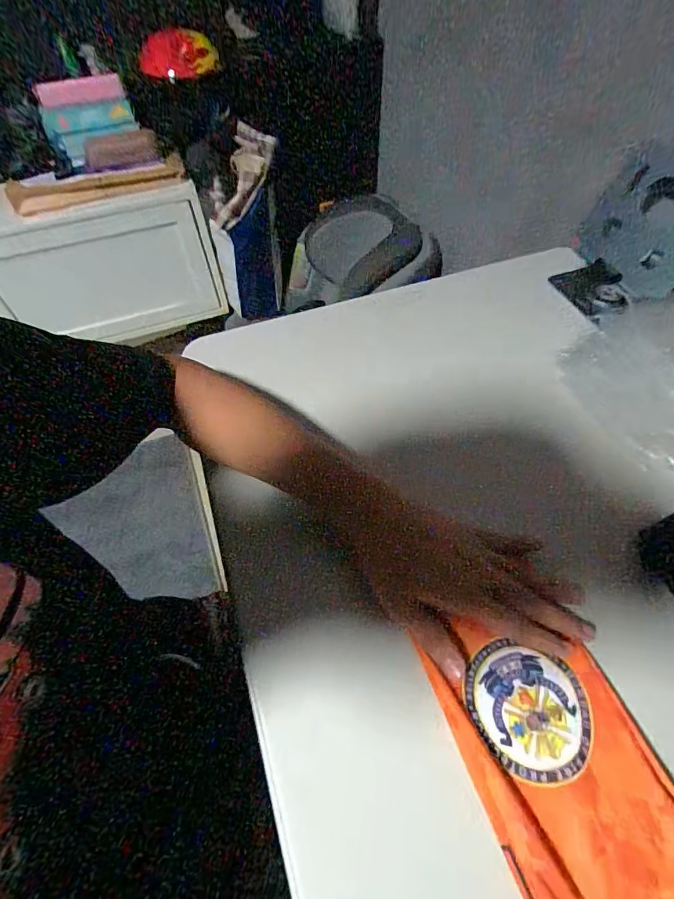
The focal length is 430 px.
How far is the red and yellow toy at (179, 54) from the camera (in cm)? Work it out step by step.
Edge pixels: (139, 52), (219, 59)
Real size ≈ 17.6 cm
Apparent size = sqrt((219 - 139)^2 + (59 - 52)^2) = 80 px
Distance from the camera = focal length * real size / apparent size = 430 * 17.6 / 80 = 94.6 cm
